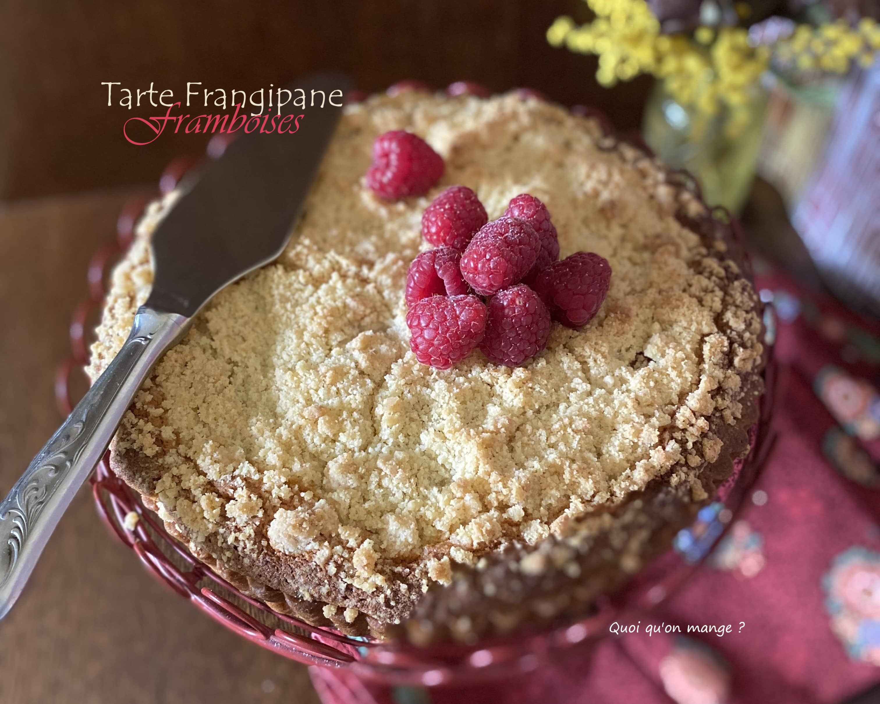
Q: The spot at 330,128 is less than 20 centimetres from camera, true? True or false?
A: false
Q: The tart with crumble topping at pixel 473,430 is less than 22 centimetres from camera, true? True or false?
A: false
Q: The glass vase at pixel 707,144 is less than 22 centimetres from camera, true? True or false?
A: false
Q: The single raspberry at pixel 541,228 is less than 50 centimetres from camera, true? True or false?
A: true
Q: The spot at 252,11 is less than 70 centimetres from camera, true? True or false?
A: true
Q: The spot at 666,114 is less than 22 centimetres from camera, true? True or false?
A: false
Q: Tell me how far into the scene the spot at 333,352 sits, measured from the camera. Answer in cm. Roughly is fine. Tell me briefly.
A: Estimated at 35 centimetres.
